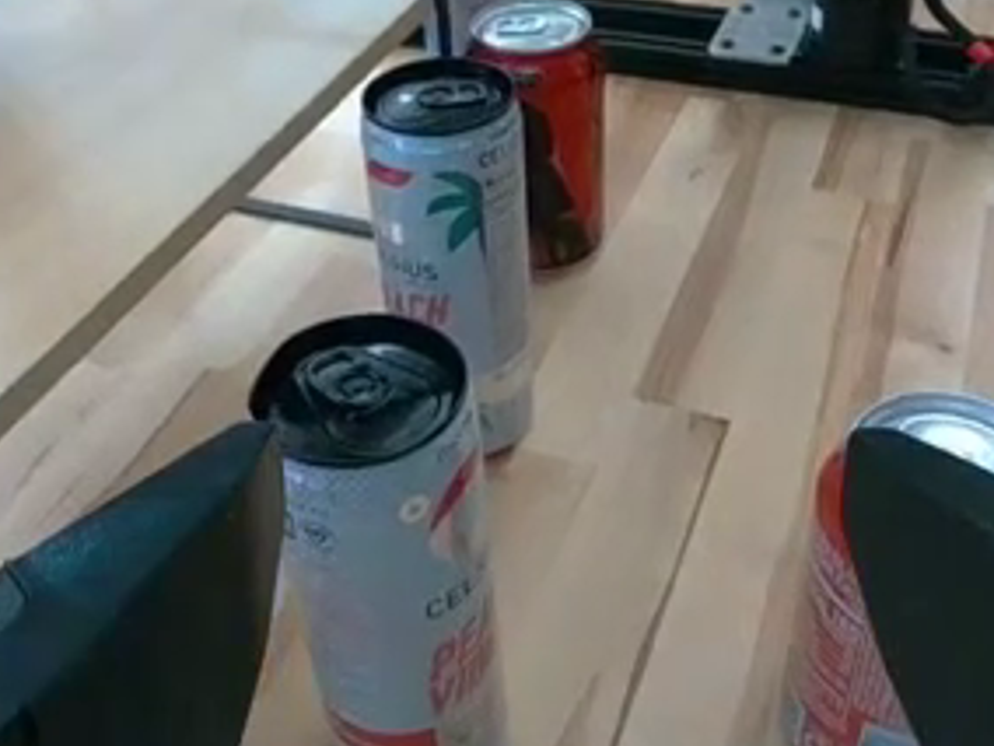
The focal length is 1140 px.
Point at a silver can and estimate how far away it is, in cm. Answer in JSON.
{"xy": [439, 131], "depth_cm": 37.9}
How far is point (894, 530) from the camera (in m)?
0.095
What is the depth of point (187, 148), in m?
0.398
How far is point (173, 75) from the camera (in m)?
0.444
